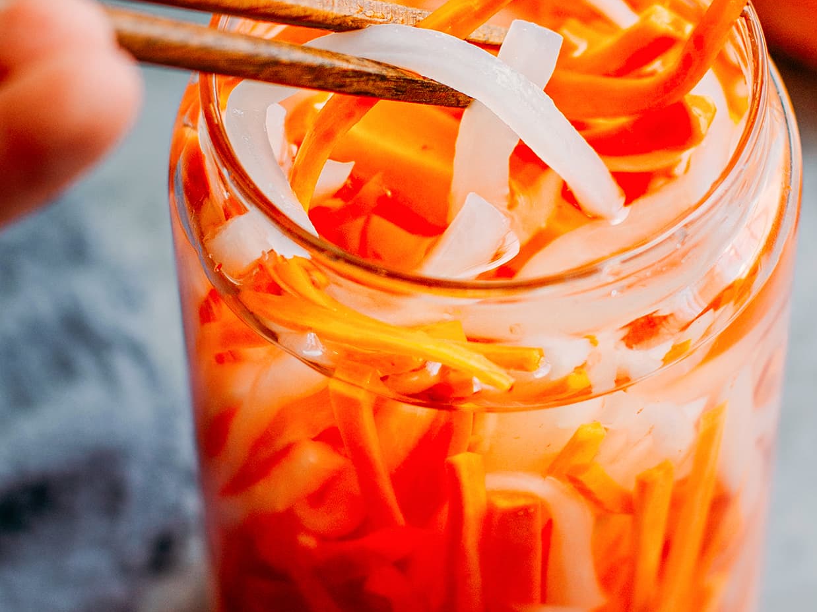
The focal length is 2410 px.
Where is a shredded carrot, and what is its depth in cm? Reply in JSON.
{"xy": [664, 607], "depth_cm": 34.2}
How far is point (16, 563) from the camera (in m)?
0.406
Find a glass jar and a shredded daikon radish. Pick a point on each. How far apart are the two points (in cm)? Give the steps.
Glass jar: pixel (491, 506), depth ~ 31.4 cm
Shredded daikon radish: pixel (495, 97), depth ~ 30.6 cm
Gap in the image plane ~ 5.3 cm
Depth gap = 31.4 - 30.6 = 0.8 cm
Total distance = sqrt(gap in the image plane**2 + depth gap**2) = sqrt(5.3**2 + 0.8**2) = 5.4 cm
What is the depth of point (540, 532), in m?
0.319
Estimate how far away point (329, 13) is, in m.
0.303
